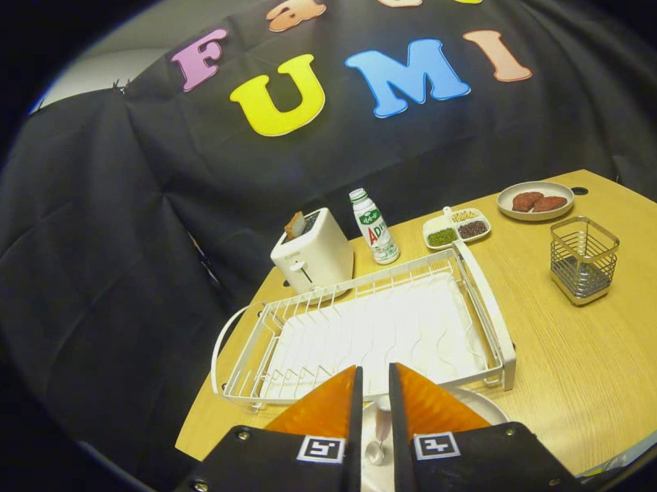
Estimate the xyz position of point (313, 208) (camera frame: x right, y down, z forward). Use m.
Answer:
(-0.053, -0.146, 0.894)

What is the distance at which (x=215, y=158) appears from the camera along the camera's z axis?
86.0 cm

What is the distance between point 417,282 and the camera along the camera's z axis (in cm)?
46.6

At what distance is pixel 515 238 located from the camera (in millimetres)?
420

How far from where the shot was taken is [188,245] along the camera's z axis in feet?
3.267

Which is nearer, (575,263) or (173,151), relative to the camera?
(575,263)

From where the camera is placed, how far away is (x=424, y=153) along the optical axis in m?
0.753

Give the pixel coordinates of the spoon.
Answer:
[382, 432]

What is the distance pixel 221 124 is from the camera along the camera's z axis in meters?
0.801

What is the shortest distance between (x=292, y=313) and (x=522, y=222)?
1.845 ft

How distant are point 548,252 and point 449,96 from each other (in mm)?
658

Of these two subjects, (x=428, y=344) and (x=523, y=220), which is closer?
(x=428, y=344)

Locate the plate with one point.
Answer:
(489, 405)

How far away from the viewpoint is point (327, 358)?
1.317 feet

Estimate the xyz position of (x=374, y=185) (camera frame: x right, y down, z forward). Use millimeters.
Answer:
(144, -227, 825)

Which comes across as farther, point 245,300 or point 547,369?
point 245,300

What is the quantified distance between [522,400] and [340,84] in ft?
3.181

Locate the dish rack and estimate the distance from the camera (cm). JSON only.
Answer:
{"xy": [369, 330], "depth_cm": 41.7}

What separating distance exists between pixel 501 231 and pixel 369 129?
537 mm

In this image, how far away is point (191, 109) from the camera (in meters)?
0.780
